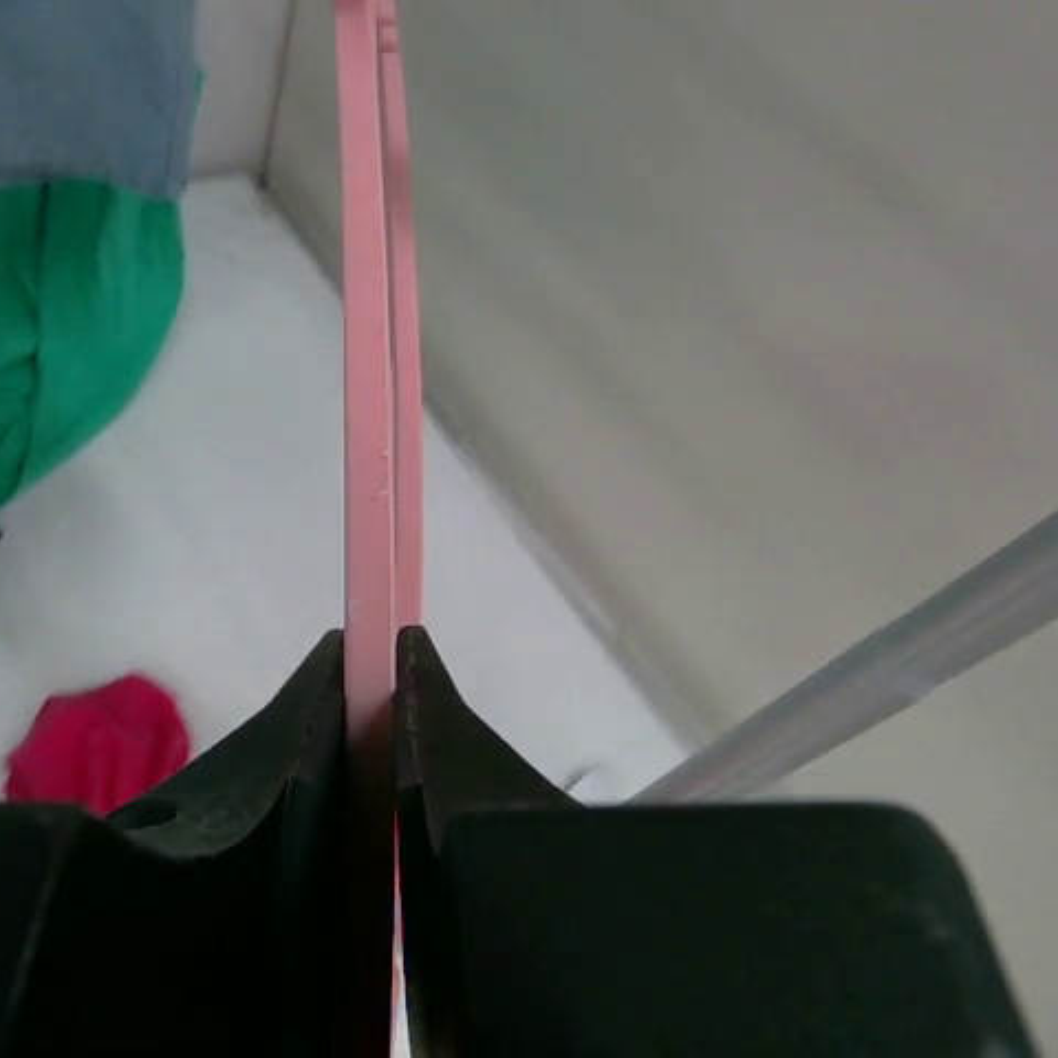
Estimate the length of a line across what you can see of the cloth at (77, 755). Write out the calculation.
Real size ≈ 11.2 cm
Endpoints: (7, 777), (184, 724)
Size in the image = √((184 − 7)² + (777 − 724)²) = 185 px
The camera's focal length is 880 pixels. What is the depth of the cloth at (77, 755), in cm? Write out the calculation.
Depth = focal length × real size / size in the image = 880 × 11.2 / 185 = 53.3 cm
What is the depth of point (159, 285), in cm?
74.0
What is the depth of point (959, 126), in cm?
43.9
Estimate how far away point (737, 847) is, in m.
0.033
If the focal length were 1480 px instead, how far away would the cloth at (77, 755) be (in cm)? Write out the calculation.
Depth = focal length × real size / size in the image = 1480 × 11.2 / 185 = 89.6 cm
